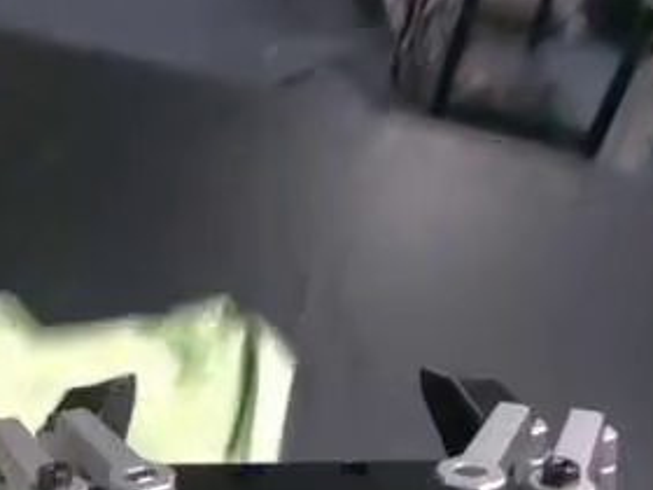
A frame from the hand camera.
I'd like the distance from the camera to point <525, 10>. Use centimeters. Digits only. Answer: 353.5
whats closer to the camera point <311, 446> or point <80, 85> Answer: point <311, 446>
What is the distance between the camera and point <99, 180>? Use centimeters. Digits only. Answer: 47.1
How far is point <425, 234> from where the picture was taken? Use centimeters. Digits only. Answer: 49.6
